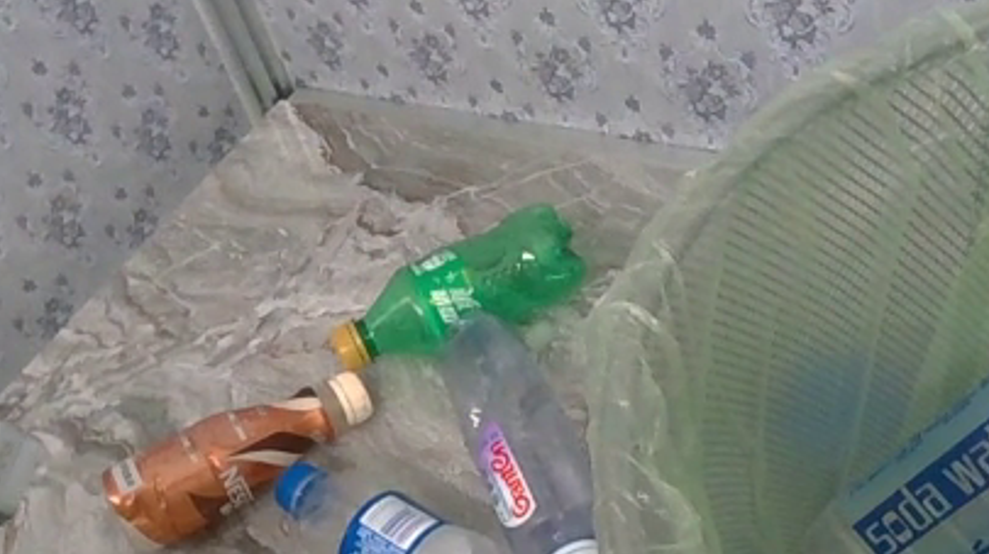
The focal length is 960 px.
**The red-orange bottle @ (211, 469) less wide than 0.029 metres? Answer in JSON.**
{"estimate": false}

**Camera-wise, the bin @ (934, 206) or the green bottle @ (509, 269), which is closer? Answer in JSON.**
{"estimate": "bin"}

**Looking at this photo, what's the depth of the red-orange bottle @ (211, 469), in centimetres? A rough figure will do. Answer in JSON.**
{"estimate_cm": 55}

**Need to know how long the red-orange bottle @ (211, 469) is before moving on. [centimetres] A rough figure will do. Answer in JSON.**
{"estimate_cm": 16}

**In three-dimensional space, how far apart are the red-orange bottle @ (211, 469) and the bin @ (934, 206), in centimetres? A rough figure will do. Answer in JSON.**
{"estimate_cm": 38}

